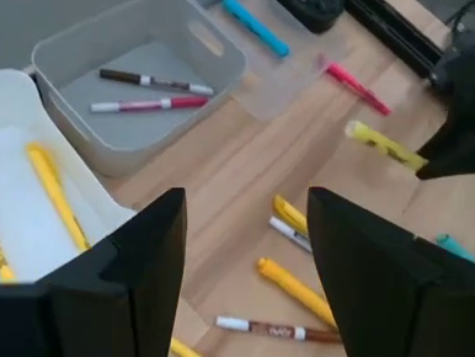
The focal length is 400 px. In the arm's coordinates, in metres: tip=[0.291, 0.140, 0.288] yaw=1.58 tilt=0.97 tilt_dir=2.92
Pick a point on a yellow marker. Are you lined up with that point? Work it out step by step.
Yellow marker: pixel (268, 268)
Where the gripper would land, going straight down: (119, 341)
Offset right in the picture ≈ 0.140 m
Offset up in the picture ≈ 0.071 m
Picture right, in the arm's axes = (cos(yaw), sin(yaw)) = (cos(1.58), sin(1.58)) = (-0.009, 1.000)
Picture up, in the arm's axes = (-sin(yaw), cos(yaw)) = (-1.000, -0.009)
Move = offset right × picture right + offset up × picture up = 0.140 × (-0.009, 1.000) + 0.071 × (-1.000, -0.009) = (-0.072, 0.139) m
Target = tip + move = (0.291, 0.140) + (-0.072, 0.139) = (0.219, 0.279) m
Length of the move = √((-0.072)² + 0.139²) = 0.157 m
Lined up (within 0.02 m)? 0.157 ≥ 0.02, so no
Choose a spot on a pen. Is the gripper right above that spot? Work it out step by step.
Pen: pixel (304, 334)
Where the gripper would land, going straight down: (119, 341)
Offset right in the picture ≈ 0.176 m
Offset up in the picture ≈ 0.011 m
Picture right, in the arm's axes = (cos(yaw), sin(yaw)) = (cos(1.58), sin(1.58)) = (-0.009, 1.000)
Picture up, in the arm's axes = (-sin(yaw), cos(yaw)) = (-1.000, -0.009)
Move = offset right × picture right + offset up × picture up = 0.176 × (-0.009, 1.000) + 0.011 × (-1.000, -0.009) = (-0.013, 0.176) m
Target = tip + move = (0.291, 0.140) + (-0.013, 0.176) = (0.278, 0.316) m
Length of the move = √((-0.013)² + 0.176²) = 0.176 m
Lined up (within 0.02 m)? 0.176 ≥ 0.02, so no
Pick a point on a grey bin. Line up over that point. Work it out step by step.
Grey bin: pixel (154, 37)
Where the gripper would land, going straight down: (119, 341)
Offset right in the picture ≈ -0.003 m
Offset up in the picture ≈ 0.346 m
Picture right, in the arm's axes = (cos(yaw), sin(yaw)) = (cos(1.58), sin(1.58)) = (-0.009, 1.000)
Picture up, in the arm's axes = (-sin(yaw), cos(yaw)) = (-1.000, -0.009)
Move = offset right × picture right + offset up × picture up = -0.003 × (-0.009, 1.000) + 0.346 × (-1.000, -0.009) = (-0.346, -0.006) m
Target = tip + move = (0.291, 0.140) + (-0.346, -0.006) = (-0.055, 0.134) m
Length of the move = √((-0.346)² + (-0.006)²) = 0.346 m
Lined up before moving (within 0.02 m)? 0.346 ≥ 0.02, so no
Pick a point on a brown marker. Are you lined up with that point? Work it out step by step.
Brown marker: pixel (110, 74)
Where the gripper would land, going straight down: (119, 341)
Offset right in the picture ≈ -0.049 m
Offset up in the picture ≈ 0.271 m
Picture right, in the arm's axes = (cos(yaw), sin(yaw)) = (cos(1.58), sin(1.58)) = (-0.009, 1.000)
Picture up, in the arm's axes = (-sin(yaw), cos(yaw)) = (-1.000, -0.009)
Move = offset right × picture right + offset up × picture up = -0.049 × (-0.009, 1.000) + 0.271 × (-1.000, -0.009) = (-0.271, -0.051) m
Target = tip + move = (0.291, 0.140) + (-0.271, -0.051) = (0.020, 0.089) m
Length of the move = √((-0.271)² + (-0.051)²) = 0.276 m
Lined up (within 0.02 m)? 0.276 ≥ 0.02, so no
